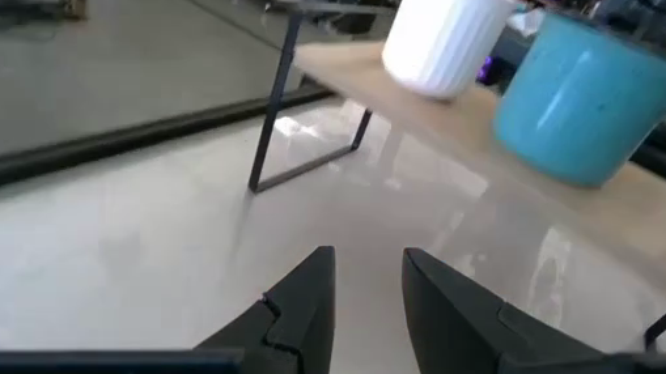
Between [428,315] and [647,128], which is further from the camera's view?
[647,128]

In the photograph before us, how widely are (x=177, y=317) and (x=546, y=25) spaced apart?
0.32 metres

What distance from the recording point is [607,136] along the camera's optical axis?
280 mm

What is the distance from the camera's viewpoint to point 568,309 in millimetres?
446

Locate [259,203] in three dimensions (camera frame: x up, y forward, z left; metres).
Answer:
(-0.016, 0.423, 0.073)

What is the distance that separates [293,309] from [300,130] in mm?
513

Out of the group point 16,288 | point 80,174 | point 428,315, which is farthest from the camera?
point 80,174

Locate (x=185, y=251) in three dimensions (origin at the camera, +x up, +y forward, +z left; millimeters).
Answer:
(-52, 337, 118)

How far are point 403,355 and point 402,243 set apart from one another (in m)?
0.14

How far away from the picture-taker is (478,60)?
1.141 ft

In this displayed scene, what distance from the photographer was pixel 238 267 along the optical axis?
1.125 ft

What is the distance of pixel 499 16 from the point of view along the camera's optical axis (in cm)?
31.9

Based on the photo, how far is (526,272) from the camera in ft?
1.55

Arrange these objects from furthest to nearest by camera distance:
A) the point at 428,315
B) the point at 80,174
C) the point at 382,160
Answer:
the point at 382,160 > the point at 80,174 > the point at 428,315

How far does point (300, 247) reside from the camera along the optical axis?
0.39m

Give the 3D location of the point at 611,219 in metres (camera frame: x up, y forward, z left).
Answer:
(-0.022, 0.282, -0.187)

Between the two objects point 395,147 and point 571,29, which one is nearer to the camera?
point 571,29

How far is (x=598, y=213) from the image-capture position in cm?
28.1

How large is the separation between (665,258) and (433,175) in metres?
0.34

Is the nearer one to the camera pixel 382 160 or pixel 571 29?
pixel 571 29

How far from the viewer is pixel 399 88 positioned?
1.196ft

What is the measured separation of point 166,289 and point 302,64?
0.21 m

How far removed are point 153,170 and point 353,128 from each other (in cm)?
30.5
